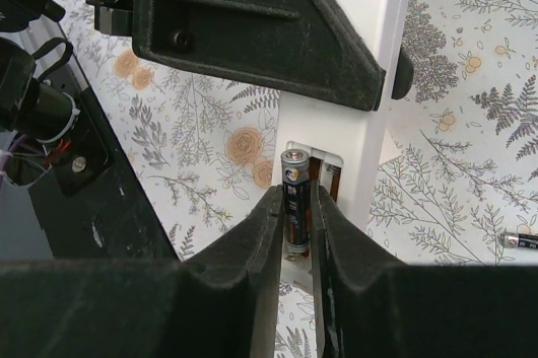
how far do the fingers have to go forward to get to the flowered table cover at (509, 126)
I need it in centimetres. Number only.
13.8
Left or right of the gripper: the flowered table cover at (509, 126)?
right
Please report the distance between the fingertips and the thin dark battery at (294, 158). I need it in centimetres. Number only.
1.8
